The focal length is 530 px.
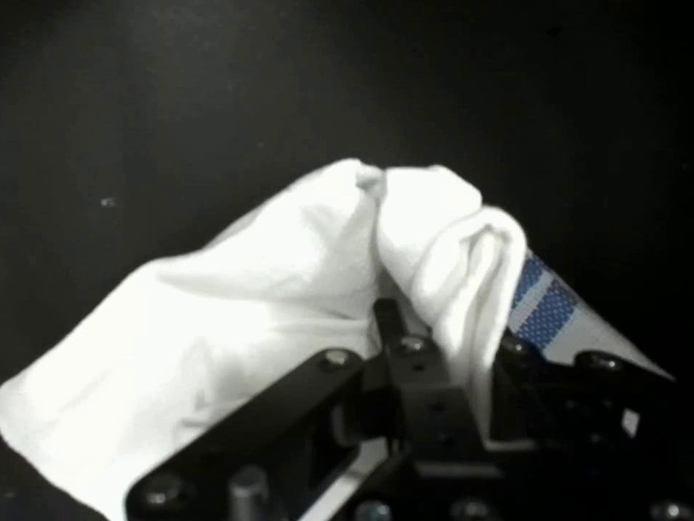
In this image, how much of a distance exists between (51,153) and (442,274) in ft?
0.40

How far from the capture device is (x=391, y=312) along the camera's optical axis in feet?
0.51

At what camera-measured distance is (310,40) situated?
15.8 cm

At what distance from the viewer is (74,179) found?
0.527 ft

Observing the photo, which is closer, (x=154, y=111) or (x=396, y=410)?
(x=396, y=410)

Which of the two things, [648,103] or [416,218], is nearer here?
[416,218]

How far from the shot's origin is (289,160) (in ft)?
0.55

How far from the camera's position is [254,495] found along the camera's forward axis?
8.3cm

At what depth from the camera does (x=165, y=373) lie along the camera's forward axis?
0.17 meters

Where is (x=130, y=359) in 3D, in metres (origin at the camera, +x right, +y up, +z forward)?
(-0.070, -0.032, 0.171)

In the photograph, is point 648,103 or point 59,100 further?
point 648,103

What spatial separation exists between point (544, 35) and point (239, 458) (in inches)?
6.05

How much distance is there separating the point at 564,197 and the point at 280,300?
0.10 m

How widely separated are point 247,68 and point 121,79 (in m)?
0.04

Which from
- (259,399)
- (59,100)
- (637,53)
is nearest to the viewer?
(259,399)

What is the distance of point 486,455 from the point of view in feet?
0.28

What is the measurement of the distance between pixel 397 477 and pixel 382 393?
32 millimetres

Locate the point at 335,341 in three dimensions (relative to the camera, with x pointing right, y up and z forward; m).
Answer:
(-0.004, -0.026, 0.170)

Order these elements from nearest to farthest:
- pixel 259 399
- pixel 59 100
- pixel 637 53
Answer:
pixel 259 399
pixel 59 100
pixel 637 53

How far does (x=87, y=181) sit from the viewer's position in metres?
0.16

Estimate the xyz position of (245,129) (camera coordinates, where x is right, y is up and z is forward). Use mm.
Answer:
(-31, 40, 164)

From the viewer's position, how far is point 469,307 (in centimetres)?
14.1

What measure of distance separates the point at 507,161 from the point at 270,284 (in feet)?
0.29
